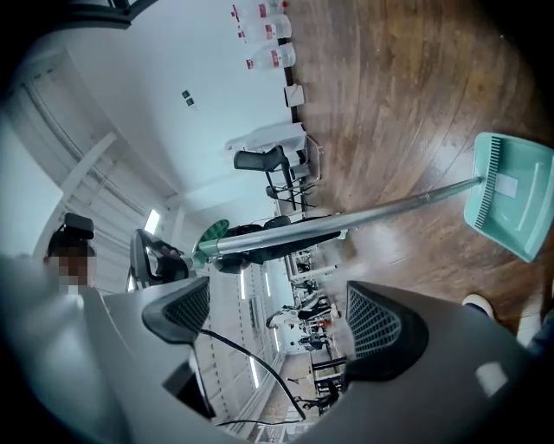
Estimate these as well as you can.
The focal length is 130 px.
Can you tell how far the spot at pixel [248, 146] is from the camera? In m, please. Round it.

1.46 m.

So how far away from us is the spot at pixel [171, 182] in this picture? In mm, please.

1863 mm.

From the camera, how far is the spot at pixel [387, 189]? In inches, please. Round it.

21 in.

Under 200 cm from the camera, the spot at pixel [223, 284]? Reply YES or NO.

NO.

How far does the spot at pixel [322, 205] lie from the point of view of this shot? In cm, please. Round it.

173 cm.

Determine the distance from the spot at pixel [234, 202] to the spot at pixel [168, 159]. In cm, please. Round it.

142 cm.

